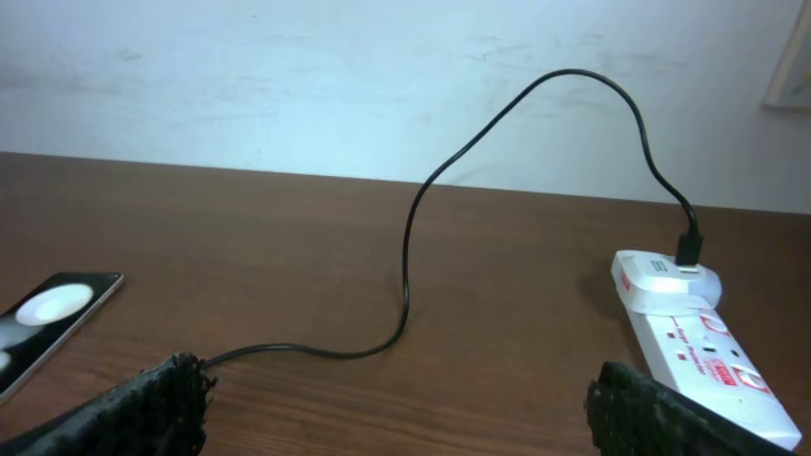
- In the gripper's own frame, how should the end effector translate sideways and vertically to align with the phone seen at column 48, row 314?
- left by 312 mm and down by 148 mm
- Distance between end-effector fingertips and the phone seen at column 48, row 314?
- about 409 mm
